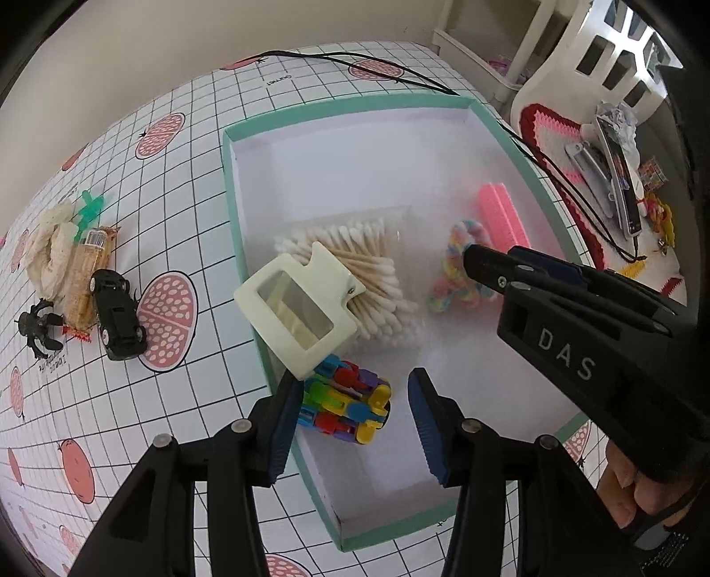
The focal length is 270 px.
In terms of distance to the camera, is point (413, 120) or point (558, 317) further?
point (413, 120)

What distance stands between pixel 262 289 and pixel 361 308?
55mm

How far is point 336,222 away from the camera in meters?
0.18

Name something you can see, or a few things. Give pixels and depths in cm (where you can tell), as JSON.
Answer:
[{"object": "black toy car", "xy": [118, 315]}, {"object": "cream scrunchie", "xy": [49, 249]}, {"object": "black spider-shaped clip", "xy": [38, 329]}, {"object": "colourful block toy", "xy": [351, 404], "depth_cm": 12.2}, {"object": "snack packet", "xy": [87, 275]}]

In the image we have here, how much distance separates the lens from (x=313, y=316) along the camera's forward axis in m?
0.10

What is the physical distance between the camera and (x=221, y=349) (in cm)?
15.6

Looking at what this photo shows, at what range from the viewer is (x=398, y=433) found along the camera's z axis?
0.15 m

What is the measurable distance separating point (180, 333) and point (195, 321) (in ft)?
0.05

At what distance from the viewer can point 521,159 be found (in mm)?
181

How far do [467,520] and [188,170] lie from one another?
0.28 meters

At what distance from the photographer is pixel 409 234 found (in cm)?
17.6

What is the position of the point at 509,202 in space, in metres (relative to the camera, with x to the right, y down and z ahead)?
(0.118, -0.079, 0.173)

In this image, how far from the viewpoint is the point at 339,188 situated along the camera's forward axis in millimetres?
183

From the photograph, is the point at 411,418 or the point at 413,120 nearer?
the point at 411,418

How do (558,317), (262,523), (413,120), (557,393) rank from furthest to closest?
(413,120)
(557,393)
(262,523)
(558,317)

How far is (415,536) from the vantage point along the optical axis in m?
0.14

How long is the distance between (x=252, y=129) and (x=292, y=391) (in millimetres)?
204

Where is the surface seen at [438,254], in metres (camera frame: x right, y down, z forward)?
(0.055, -0.034, 0.175)
